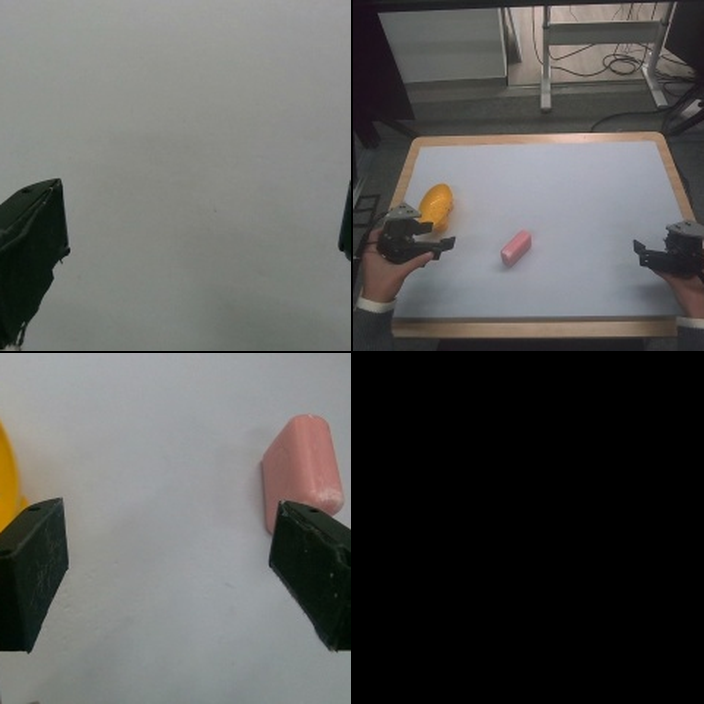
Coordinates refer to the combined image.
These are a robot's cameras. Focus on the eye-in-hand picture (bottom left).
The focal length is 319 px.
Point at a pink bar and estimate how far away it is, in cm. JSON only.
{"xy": [303, 463], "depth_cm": 20.2}
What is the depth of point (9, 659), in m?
0.173
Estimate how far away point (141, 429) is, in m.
0.261
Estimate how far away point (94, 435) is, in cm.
25.0
